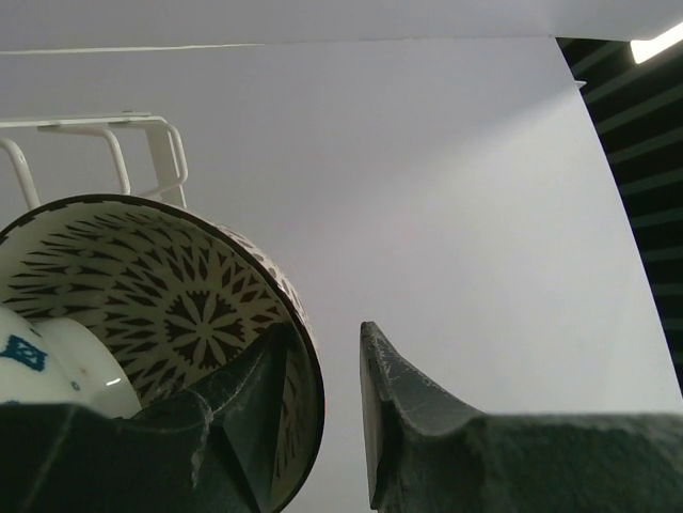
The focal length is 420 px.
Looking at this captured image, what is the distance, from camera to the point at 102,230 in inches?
5.67

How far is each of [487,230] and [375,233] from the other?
189 millimetres

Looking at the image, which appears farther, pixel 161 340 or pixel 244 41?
pixel 244 41

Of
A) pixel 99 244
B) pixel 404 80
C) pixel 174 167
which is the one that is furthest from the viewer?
pixel 404 80

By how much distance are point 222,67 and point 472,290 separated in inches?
18.20

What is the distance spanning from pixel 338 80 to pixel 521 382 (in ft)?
1.691

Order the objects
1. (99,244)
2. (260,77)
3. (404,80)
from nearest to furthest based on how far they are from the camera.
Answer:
1. (99,244)
2. (260,77)
3. (404,80)

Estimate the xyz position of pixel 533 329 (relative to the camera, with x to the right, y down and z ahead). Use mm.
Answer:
(286, 107, 635)

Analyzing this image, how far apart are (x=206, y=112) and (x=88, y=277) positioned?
430 millimetres

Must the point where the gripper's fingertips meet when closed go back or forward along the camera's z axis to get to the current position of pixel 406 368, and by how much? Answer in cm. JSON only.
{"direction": "back", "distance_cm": 4.9}

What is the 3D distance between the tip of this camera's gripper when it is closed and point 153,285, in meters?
0.070

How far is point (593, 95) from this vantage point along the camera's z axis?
75.91 inches

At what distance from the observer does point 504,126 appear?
0.688 meters

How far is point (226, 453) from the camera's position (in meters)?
0.064

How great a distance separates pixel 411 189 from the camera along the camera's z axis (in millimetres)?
605

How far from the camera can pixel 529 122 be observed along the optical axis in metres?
0.710

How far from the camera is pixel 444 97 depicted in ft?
2.149

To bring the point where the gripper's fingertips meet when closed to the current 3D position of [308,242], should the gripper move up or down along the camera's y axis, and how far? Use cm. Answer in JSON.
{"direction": "up", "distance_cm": 4.8}

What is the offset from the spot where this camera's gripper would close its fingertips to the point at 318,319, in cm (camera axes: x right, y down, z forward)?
(-2.8, 4.9, 37.9)

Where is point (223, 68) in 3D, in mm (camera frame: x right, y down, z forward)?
(-162, -251, 543)

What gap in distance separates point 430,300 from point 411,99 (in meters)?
0.306

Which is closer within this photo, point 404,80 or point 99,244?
point 99,244

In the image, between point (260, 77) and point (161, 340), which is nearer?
point (161, 340)

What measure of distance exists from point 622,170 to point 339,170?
6.127ft

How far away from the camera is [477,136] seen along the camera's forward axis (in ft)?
2.179

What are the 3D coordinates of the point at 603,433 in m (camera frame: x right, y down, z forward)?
(0.020, 0.013, 0.032)

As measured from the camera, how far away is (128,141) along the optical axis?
487 mm
